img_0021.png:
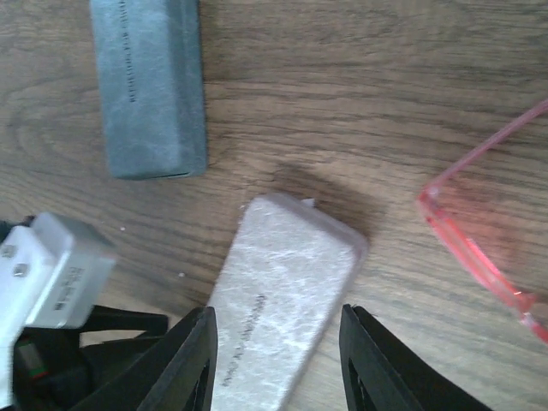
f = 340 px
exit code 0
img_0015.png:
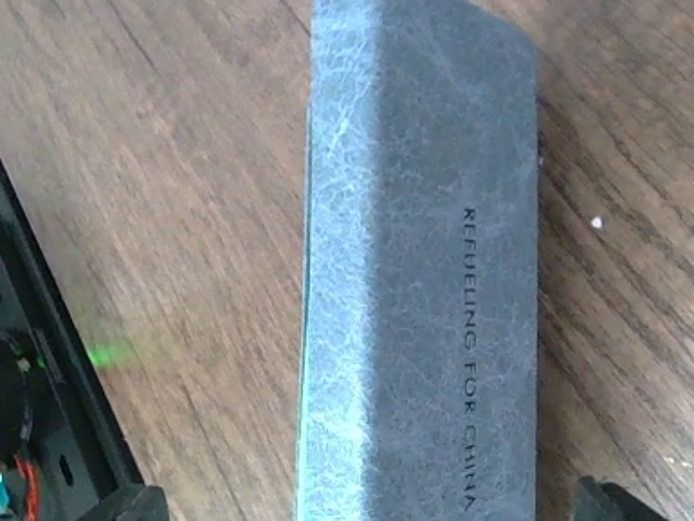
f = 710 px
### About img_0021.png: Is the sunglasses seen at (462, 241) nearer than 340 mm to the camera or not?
yes

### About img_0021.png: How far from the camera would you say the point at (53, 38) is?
It's 298 mm away.

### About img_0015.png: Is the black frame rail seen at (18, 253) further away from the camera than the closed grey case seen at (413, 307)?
yes

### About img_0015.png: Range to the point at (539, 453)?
Close to 197 mm.

